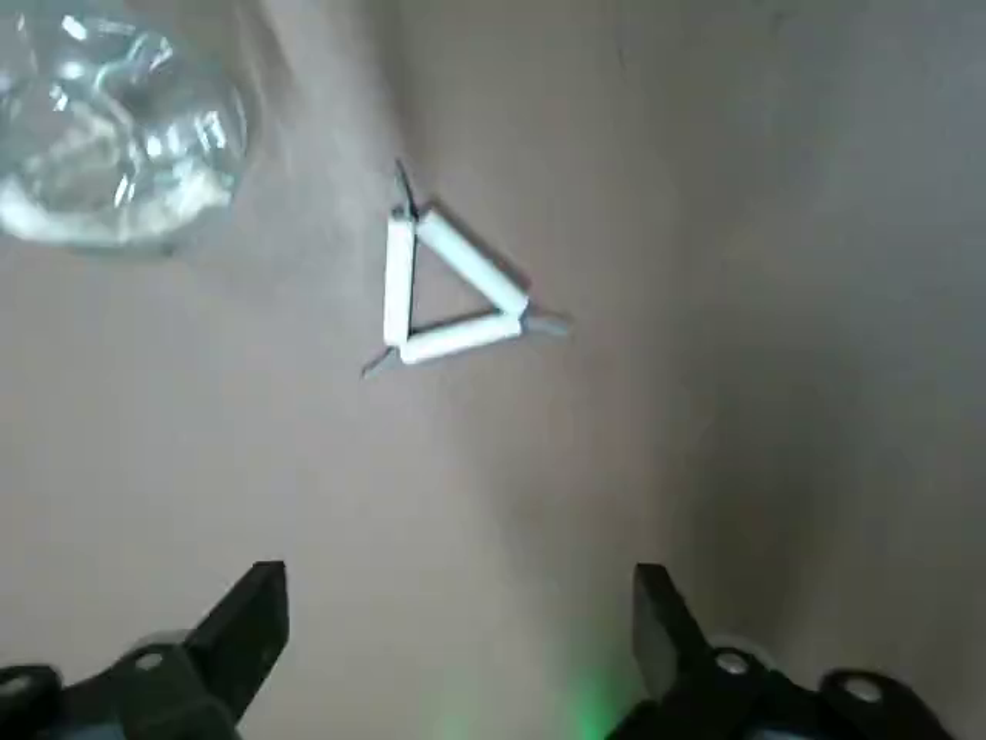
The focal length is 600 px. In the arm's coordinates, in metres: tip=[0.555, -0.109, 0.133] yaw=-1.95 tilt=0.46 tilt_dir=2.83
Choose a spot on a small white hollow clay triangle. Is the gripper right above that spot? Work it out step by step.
Small white hollow clay triangle: at (449, 298)
Where the gripper would land: (472, 328)
Error right in the image ~ -0.009 m
Error up in the image ~ 0.012 m
Image right, in the arm's axes = (cos(yaw), sin(yaw)) = (cos(-1.95), sin(-1.95)) = (-0.370, -0.929)
Image up, in the arm's axes = (-sin(yaw), cos(yaw)) = (0.929, -0.370)
Move = error right * image right + error up * image up = -0.009 * (-0.370, -0.929) + 0.012 * (0.929, -0.370) = (0.014, 0.004) m
New position = tip + move = (0.555, -0.109) + (0.014, 0.004) = (0.569, -0.105) m
Length of the move = sqrt(0.014**2 + 0.004**2) = 0.015 m
Lined up (within 0.02 m)? 0.015 < 0.02, so yes
